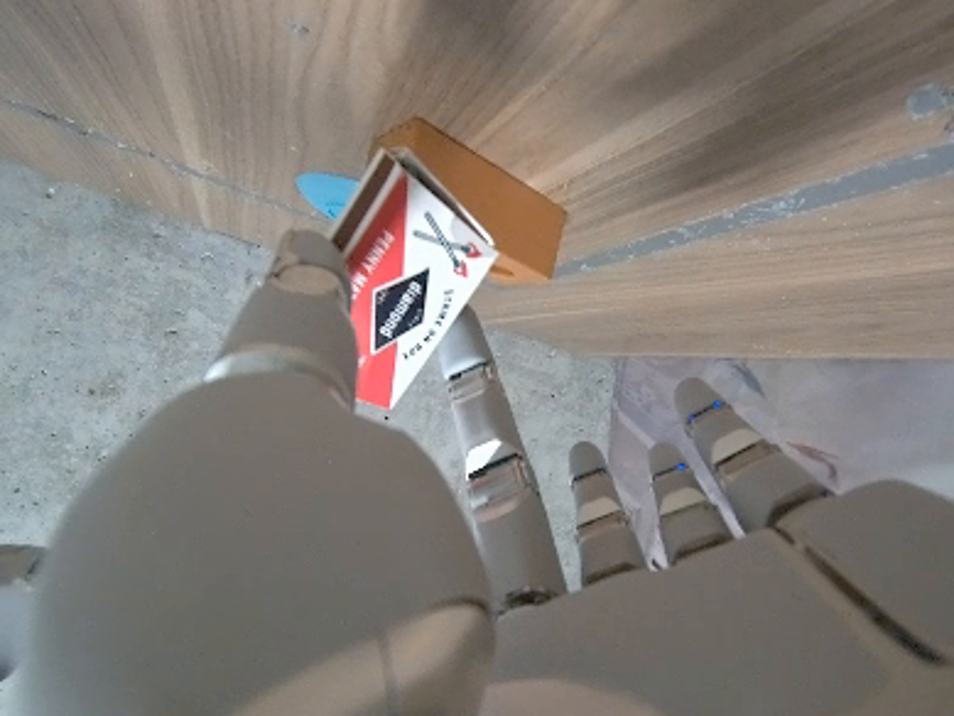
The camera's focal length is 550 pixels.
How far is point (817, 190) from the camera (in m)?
0.226
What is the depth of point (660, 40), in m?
0.167
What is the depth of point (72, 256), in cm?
57.2
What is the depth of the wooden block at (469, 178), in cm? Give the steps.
True span ≈ 9.9 cm
Edge pixels: (415, 118), (550, 270)
Span in the image = √((550 - 415)² + (270 - 118)²) = 203 px
Distance = focal length · true span / span in the image = 550 · 9.9 / 203 = 26.8 cm
